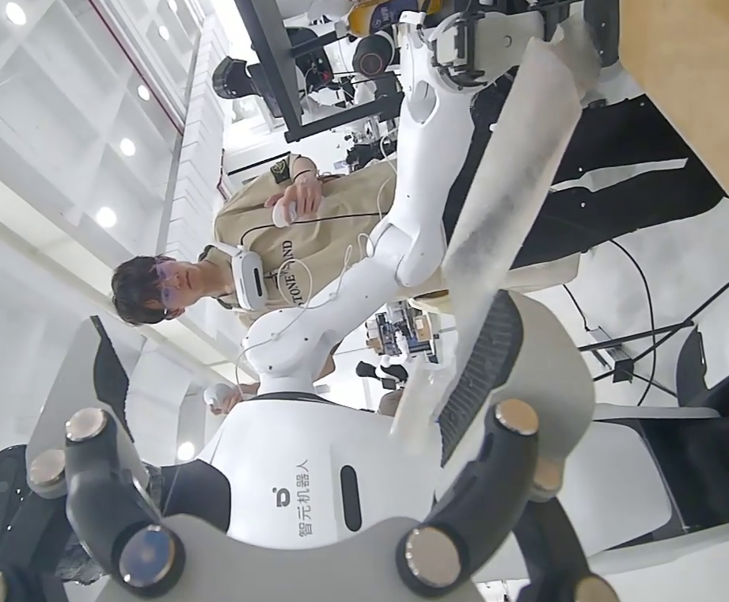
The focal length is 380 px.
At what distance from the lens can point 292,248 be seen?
2.944ft

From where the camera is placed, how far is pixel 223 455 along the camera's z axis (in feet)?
1.567

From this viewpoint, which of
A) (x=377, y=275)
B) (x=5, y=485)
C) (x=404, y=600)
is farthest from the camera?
(x=377, y=275)

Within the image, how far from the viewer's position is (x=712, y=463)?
2.187ft

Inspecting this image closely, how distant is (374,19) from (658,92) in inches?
28.93

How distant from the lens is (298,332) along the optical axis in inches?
22.21

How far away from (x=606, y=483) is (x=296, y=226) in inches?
28.42

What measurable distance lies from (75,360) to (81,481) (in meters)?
0.037

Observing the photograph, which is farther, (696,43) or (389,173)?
(389,173)

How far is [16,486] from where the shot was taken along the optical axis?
1.219 ft

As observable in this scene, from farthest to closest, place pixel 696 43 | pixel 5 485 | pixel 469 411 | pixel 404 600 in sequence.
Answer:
pixel 5 485
pixel 696 43
pixel 469 411
pixel 404 600

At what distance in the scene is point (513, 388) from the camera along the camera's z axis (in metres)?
0.086

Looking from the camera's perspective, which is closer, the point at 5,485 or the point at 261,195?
the point at 5,485

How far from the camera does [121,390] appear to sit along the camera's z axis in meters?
0.089

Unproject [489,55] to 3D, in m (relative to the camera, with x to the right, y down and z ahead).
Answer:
(0.107, -0.206, 0.321)

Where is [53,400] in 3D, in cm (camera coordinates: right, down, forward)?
(-7.0, 2.3, 7.7)

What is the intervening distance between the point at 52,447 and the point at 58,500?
0.035 feet

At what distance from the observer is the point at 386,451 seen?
48.1cm

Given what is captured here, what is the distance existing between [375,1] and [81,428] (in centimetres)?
97.1

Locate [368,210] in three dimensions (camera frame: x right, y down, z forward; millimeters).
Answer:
(6, -195, 874)

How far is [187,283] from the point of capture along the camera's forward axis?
897mm

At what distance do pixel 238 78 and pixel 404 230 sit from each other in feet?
4.142

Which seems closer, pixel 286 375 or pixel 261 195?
pixel 286 375
